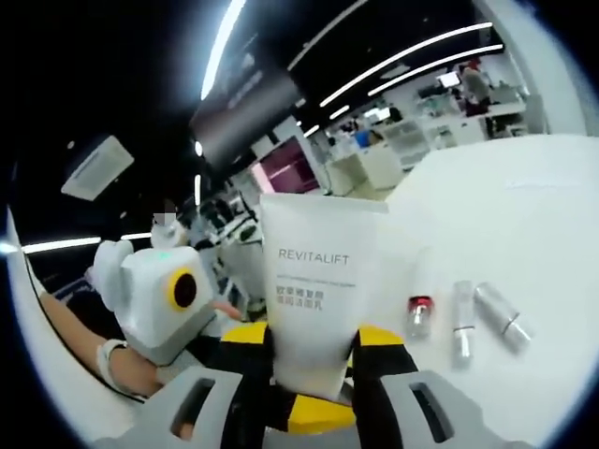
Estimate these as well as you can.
How far from the camera would you say the surface at column 390, row 140 is (cm)? No need to be exact.
Maybe 176 centimeters.

Estimate how far the white tube near column 315, row 290 lies from the surface at column 323, row 118 in the physical scene. In cm, please. No need to be exact.
Around 515 centimeters, point to point.

What's the distance to the white tube near column 315, row 290 from the camera position (cm)? No need to be exact.
Approximately 7 centimeters.

what is distance of the surface at column 323, row 118 to the camera
In cm, please. No need to be exact.
432 centimeters or so.

